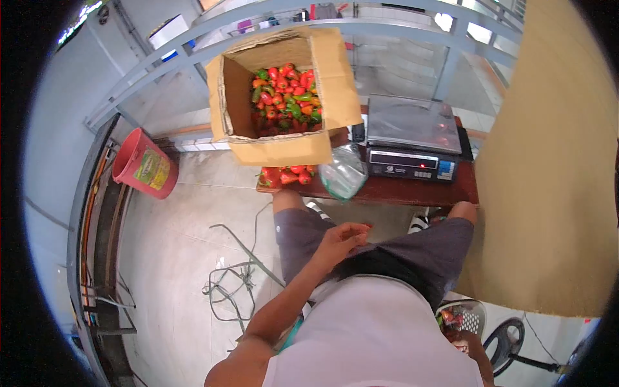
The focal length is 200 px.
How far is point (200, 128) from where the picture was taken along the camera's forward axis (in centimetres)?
138.6

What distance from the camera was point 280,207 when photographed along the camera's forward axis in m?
0.610

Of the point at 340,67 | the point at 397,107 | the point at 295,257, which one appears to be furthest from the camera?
the point at 397,107

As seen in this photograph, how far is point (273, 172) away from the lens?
71.1 cm

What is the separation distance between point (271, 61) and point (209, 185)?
3.506 ft

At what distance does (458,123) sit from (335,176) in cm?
66.8

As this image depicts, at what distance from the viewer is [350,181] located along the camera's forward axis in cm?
65.4

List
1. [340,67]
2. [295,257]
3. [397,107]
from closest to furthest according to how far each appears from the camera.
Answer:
[340,67] → [295,257] → [397,107]

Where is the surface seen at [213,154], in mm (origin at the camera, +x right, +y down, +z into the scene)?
(-937, -232, 1406)

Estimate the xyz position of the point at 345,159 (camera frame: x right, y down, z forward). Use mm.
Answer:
(59, -82, 678)

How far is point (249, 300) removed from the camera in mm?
944

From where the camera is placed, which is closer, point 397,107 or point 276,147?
point 276,147

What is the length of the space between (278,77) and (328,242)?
2.220 feet

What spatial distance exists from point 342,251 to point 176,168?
5.755 ft

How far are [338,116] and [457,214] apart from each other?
1.501 ft

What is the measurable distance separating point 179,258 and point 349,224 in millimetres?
1428

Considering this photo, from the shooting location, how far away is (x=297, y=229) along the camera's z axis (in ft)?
1.815

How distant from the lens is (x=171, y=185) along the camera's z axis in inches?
53.55

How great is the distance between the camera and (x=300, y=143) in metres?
0.500

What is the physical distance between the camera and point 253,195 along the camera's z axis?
3.976ft

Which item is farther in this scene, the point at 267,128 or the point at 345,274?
the point at 267,128

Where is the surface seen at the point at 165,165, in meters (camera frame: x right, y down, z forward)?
(-1.344, -0.141, 1.221)

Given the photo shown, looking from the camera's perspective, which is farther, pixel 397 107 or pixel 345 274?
pixel 397 107
